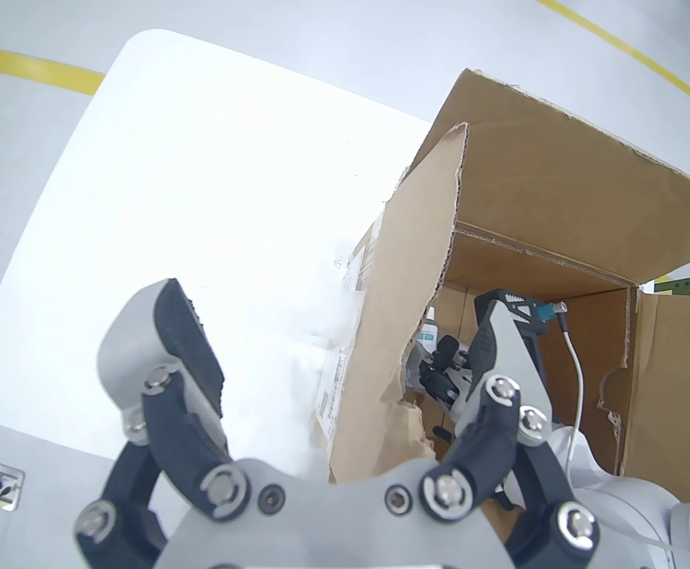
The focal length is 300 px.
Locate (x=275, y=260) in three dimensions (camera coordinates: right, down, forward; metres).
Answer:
(-0.095, -0.033, 0.411)

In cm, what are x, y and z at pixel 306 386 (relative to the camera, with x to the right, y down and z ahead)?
(-5.1, 13.3, 39.0)

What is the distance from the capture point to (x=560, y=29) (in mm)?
1557

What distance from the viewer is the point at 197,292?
1.258ft

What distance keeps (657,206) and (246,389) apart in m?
0.451

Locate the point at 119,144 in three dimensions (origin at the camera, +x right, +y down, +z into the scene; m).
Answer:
(-0.311, -0.193, 0.393)

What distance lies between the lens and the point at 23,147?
2.941 feet

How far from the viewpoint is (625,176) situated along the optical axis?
0.696 feet

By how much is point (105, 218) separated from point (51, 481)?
36.58 inches

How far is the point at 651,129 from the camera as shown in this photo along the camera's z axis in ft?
5.207

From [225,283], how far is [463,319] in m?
0.344

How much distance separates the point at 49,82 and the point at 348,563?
157.8 cm

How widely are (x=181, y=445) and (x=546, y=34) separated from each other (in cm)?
229.5

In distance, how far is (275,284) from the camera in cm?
40.6

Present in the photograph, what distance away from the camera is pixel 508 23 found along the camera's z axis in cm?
147.6

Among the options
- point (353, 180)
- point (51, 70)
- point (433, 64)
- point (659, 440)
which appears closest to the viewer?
point (659, 440)

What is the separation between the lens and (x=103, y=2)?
104.7cm

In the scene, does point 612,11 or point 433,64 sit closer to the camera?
point 433,64

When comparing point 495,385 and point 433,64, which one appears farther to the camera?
point 433,64

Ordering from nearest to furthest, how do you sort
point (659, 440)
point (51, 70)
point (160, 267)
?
1. point (659, 440)
2. point (160, 267)
3. point (51, 70)

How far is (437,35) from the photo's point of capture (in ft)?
4.464

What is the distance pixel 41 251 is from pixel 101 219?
82mm

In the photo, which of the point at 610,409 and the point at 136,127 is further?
the point at 136,127
